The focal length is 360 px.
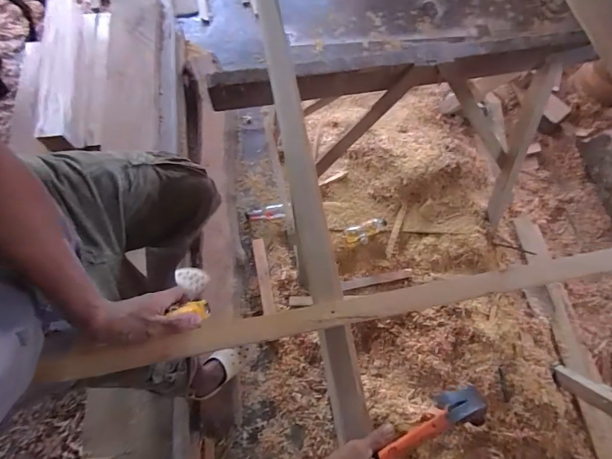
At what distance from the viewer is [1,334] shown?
0.39 metres

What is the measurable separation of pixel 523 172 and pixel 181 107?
5.493 feet

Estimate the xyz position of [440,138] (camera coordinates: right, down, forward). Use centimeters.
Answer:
(62.6, -42.1, 164.6)

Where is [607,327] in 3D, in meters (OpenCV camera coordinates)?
(1.251, 0.407, 1.430)

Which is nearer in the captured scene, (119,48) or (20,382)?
(20,382)

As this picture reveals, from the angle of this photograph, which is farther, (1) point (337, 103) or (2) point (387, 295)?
(1) point (337, 103)

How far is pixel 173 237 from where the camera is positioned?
0.83m

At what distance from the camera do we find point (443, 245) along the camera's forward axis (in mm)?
1470

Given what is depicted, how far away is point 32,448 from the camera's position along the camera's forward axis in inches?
51.06

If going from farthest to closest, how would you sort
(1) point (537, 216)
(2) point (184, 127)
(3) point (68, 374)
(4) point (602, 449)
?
(2) point (184, 127) → (1) point (537, 216) → (4) point (602, 449) → (3) point (68, 374)

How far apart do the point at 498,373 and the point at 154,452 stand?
1146 millimetres

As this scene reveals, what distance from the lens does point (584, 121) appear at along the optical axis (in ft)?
5.79

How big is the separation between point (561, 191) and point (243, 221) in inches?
58.26

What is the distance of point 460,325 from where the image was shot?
135.5 centimetres

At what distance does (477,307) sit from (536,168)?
77.8 centimetres

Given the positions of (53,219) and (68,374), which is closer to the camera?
(53,219)

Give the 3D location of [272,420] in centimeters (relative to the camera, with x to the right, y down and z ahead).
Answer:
(-12.1, 70.0, 135.1)

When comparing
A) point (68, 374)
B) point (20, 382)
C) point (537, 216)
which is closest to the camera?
point (20, 382)

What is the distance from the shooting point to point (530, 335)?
1.37 m

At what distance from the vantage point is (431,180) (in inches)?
59.65

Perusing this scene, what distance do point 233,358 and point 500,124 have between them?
1.60 meters

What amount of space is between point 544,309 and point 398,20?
1.76 meters

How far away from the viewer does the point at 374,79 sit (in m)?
0.97
